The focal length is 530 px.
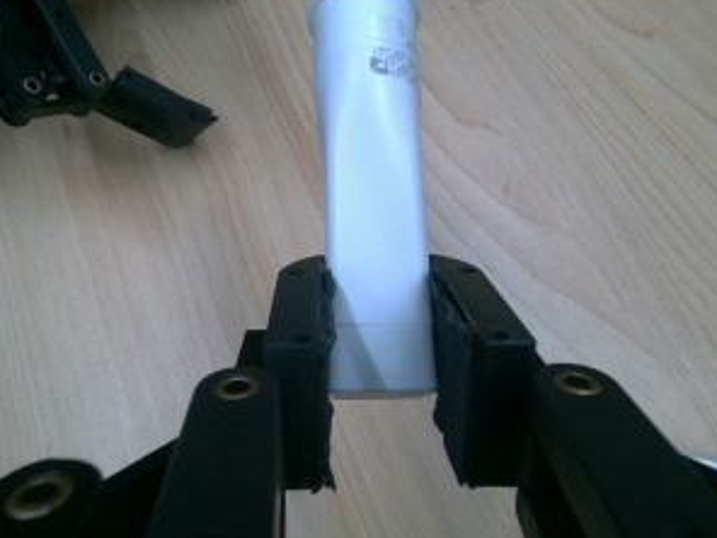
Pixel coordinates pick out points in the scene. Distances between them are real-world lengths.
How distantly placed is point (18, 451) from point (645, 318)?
225mm

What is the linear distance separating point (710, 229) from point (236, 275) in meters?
0.187

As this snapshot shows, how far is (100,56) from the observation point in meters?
0.236

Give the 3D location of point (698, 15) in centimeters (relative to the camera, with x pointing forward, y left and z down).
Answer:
(25.8, -16.3, -12.2)

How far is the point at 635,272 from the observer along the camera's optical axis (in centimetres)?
20.5

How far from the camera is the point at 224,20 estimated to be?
247 millimetres

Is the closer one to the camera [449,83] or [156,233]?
[156,233]

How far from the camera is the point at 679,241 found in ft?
0.692

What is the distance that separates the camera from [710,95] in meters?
0.239

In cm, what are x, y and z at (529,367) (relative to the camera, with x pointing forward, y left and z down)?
(7.1, -2.3, 1.3)

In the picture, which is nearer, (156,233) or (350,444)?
(350,444)

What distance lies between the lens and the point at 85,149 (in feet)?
0.710

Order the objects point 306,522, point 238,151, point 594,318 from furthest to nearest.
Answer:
point 238,151, point 594,318, point 306,522

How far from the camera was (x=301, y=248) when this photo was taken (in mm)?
202

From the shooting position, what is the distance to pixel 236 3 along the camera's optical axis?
251 millimetres

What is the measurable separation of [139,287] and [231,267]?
0.035m

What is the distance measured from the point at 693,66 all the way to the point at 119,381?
0.914 ft

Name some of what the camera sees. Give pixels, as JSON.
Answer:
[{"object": "white tube", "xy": [376, 190]}]
